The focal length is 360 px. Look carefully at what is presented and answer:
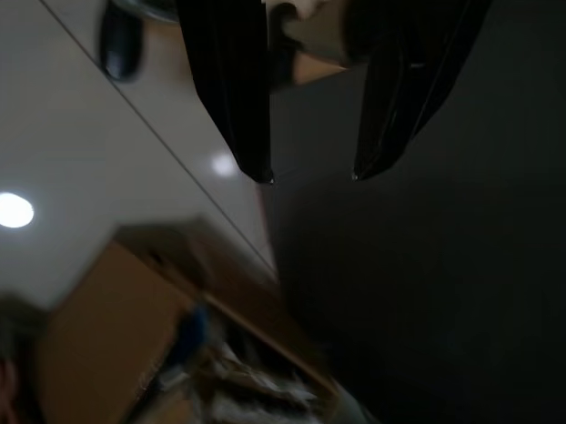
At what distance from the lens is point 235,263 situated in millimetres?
799

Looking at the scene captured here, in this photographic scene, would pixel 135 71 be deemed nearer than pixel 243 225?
Yes

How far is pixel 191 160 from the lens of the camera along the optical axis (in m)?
0.701

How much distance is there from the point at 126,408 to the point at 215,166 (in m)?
0.446

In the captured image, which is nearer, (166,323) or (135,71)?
(166,323)

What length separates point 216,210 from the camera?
29.53 inches

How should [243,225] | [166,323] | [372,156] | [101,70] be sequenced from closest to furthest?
[372,156] < [166,323] < [101,70] < [243,225]

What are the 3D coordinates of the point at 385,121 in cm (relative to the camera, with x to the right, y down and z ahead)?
(2.4, -2.1, 8.4)

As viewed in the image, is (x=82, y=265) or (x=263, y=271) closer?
(x=82, y=265)

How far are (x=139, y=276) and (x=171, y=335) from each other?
119mm

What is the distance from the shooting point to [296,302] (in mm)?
791

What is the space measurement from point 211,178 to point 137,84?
21.6 cm

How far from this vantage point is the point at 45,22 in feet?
1.818

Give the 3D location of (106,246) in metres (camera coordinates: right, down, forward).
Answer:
(-0.325, 0.063, 0.660)

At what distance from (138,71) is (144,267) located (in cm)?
34.1

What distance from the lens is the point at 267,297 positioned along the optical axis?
77.4 cm

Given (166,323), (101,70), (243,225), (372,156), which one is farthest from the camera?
(243,225)

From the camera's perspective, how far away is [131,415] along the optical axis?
0.430 meters

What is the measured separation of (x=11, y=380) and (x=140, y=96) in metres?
0.486

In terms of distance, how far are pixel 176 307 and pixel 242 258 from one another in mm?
344

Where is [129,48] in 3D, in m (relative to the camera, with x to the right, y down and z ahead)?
(-0.256, -0.273, 0.601)

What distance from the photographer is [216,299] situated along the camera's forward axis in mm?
499

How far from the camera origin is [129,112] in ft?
2.078
